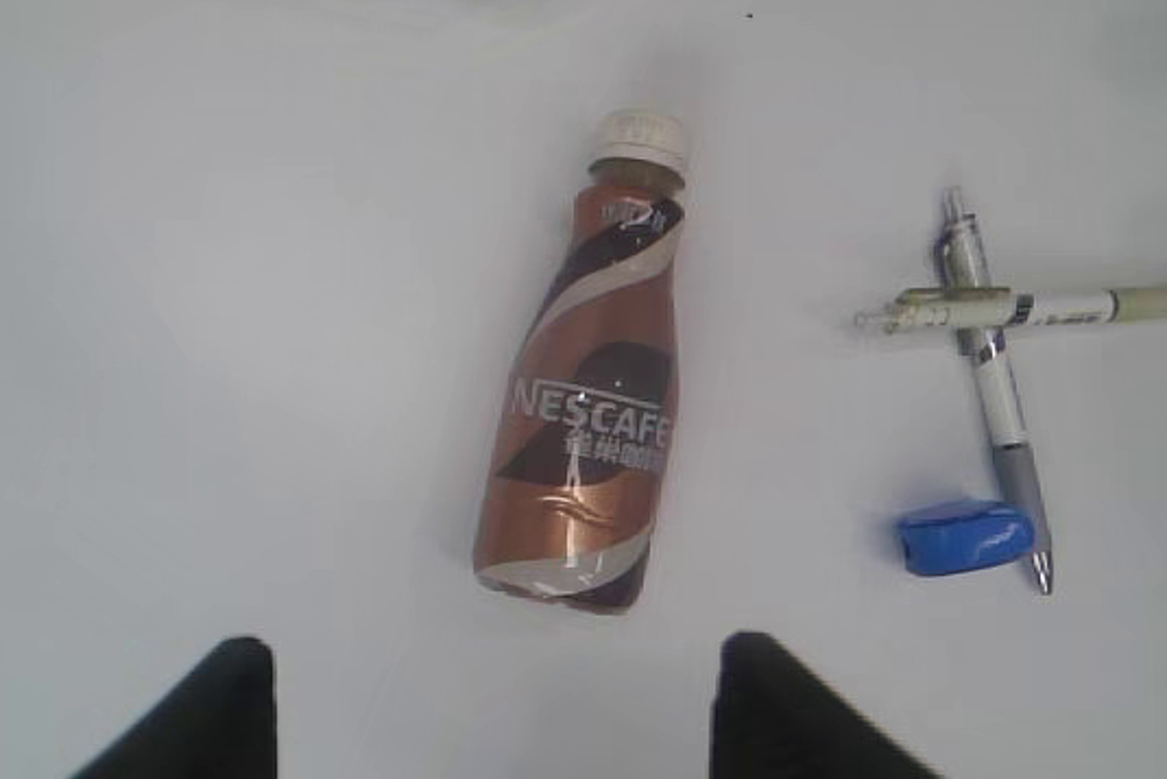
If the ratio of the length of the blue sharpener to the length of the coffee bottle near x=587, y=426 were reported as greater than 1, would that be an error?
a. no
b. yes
b.
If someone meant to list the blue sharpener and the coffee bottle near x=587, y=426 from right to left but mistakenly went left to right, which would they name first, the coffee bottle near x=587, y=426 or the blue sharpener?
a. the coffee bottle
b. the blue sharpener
a.
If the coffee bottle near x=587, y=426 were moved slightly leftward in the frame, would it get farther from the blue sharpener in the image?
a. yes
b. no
a.
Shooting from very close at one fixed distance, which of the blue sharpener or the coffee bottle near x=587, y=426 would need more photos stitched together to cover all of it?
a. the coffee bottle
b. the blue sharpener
a.
